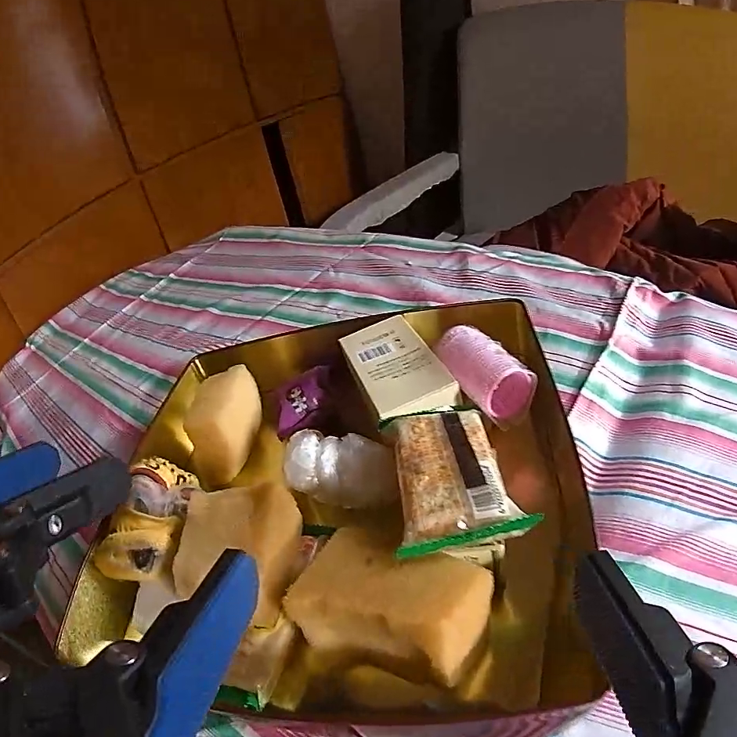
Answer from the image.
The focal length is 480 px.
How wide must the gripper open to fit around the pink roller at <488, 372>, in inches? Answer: I'd say 1.4 in.
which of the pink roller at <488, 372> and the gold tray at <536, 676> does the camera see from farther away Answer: The pink roller sits farther back.
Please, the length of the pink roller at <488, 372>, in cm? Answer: Estimated 7.1 cm.
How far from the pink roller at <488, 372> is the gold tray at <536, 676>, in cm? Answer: approx 16.7 cm
